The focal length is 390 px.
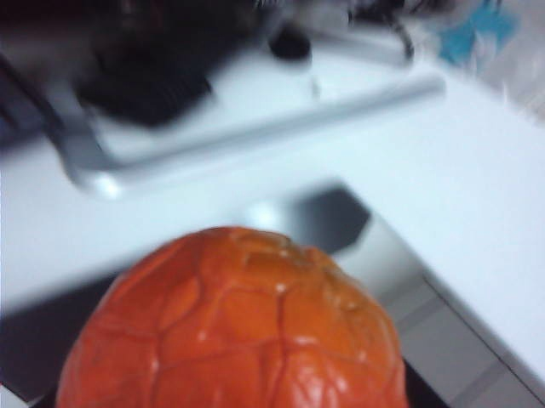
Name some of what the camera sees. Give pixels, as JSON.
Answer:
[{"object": "mirror", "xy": [329, 216]}]

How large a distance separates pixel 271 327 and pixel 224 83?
12.19 inches

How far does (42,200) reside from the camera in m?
0.23

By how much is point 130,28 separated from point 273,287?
31.1 cm

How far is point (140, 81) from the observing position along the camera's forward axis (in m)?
0.27

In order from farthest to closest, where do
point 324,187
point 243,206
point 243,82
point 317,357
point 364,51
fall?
point 364,51 → point 243,82 → point 324,187 → point 243,206 → point 317,357

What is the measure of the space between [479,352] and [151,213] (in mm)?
191

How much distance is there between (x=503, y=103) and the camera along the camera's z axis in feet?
1.25

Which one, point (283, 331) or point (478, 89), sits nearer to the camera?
point (283, 331)

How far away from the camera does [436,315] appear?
20.3cm

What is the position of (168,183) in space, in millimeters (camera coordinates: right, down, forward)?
(-71, -14, 247)

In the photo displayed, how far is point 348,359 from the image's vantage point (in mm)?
64

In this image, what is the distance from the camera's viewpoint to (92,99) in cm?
26.1

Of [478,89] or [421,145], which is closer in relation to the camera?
[421,145]

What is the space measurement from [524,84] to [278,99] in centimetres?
25.8

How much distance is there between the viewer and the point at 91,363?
65mm

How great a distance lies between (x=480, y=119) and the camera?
1.156 feet

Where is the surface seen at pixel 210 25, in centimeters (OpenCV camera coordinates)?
(-5.8, -15.2, 32.9)
